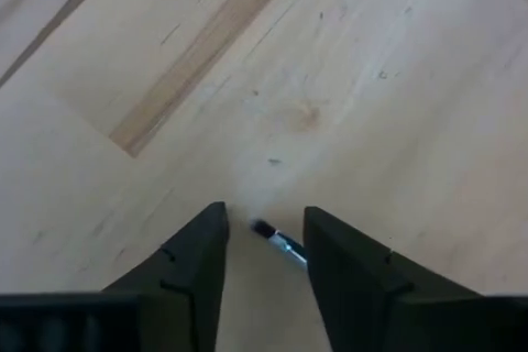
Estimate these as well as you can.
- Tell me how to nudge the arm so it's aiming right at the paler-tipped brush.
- Right by 0.4 cm, then down by 0.4 cm
